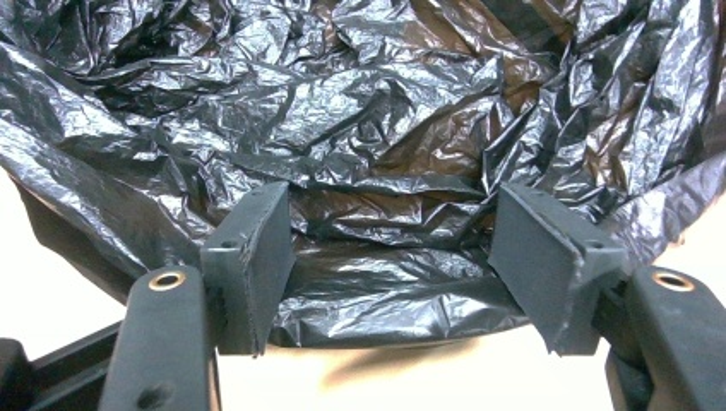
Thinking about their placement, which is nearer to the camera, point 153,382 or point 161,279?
point 153,382

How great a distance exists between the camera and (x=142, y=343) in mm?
55

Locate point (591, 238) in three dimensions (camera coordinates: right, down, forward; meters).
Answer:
(0.047, 0.007, 0.075)

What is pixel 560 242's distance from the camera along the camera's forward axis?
78 mm

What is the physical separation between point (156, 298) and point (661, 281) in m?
0.091

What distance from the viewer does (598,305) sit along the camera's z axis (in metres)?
0.074

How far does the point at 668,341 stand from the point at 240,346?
7.6 cm

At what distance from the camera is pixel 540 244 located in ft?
0.278

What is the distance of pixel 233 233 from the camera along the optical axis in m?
0.078

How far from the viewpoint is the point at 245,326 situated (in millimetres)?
77

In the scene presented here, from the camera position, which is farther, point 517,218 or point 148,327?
point 517,218

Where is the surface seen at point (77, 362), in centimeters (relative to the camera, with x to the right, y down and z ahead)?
(-5.1, 2.8, 6.5)

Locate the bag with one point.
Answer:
[377,129]

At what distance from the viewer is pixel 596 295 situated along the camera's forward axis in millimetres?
74

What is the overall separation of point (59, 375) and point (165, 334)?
0.99 inches

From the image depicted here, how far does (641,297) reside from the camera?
6.4cm

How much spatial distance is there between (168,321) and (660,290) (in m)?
0.084
